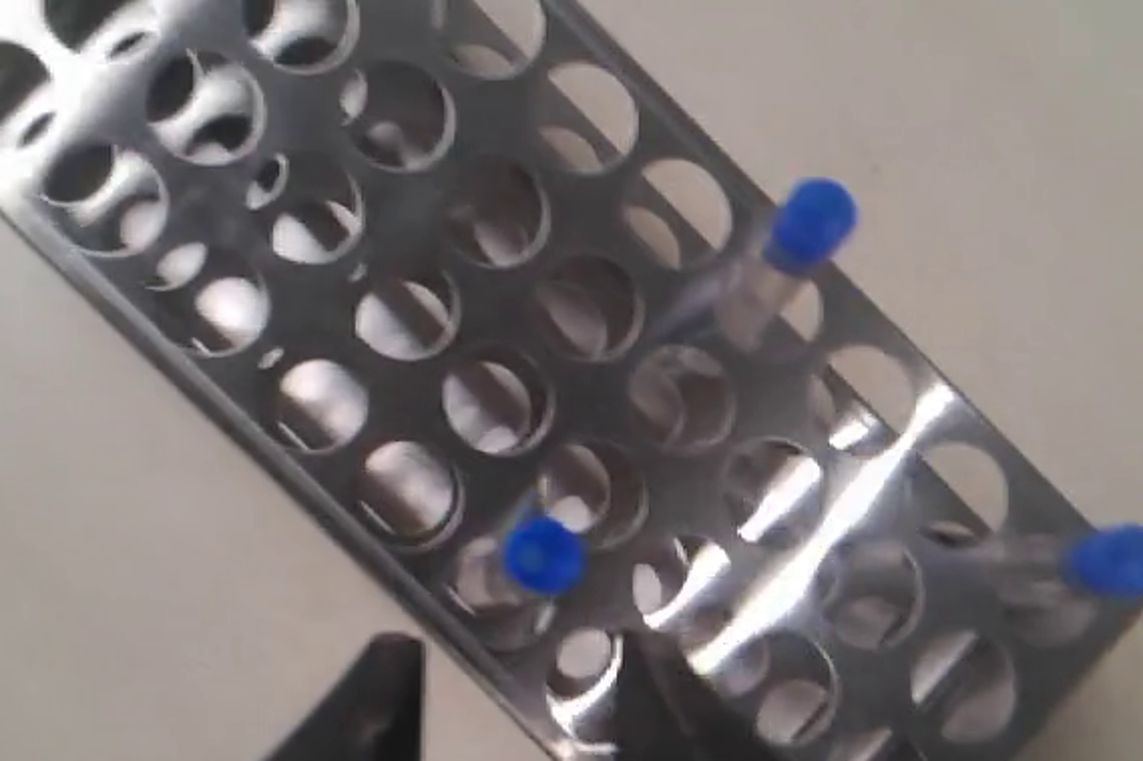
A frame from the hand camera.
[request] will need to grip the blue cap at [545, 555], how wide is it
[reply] Around 1.4 cm
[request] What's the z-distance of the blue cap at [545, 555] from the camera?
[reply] Around 15.7 cm
